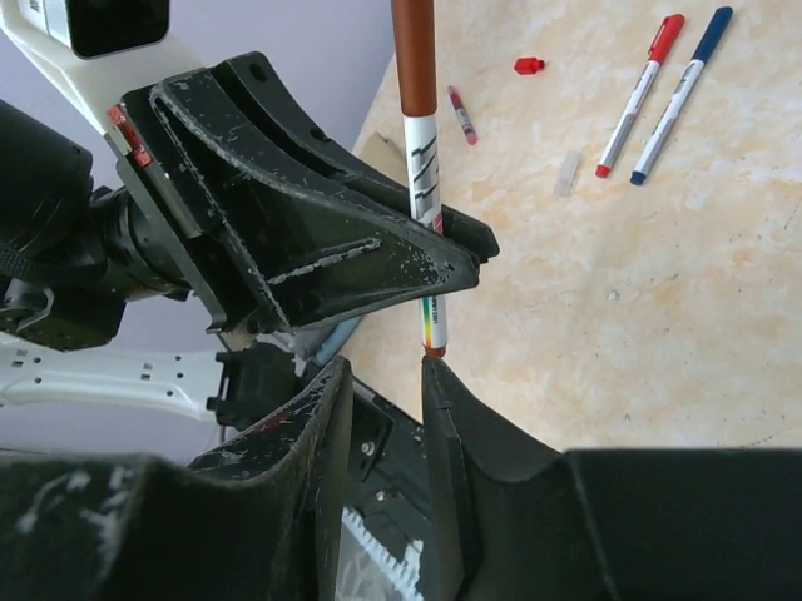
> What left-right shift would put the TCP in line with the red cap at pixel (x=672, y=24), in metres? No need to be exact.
Centering the tool tip on the red cap at pixel (x=672, y=24) calls for a sideways translation of 0.22 m to the right.
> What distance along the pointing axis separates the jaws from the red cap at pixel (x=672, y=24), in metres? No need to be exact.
Projected onto the approach axis, the distance from the fingertips to the red cap at pixel (x=672, y=24) comes to 0.34 m.
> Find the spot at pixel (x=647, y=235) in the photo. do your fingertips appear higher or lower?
The fingertips are lower in the photo.
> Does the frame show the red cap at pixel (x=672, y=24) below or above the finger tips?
In the frame, the red cap at pixel (x=672, y=24) is above the finger tips.
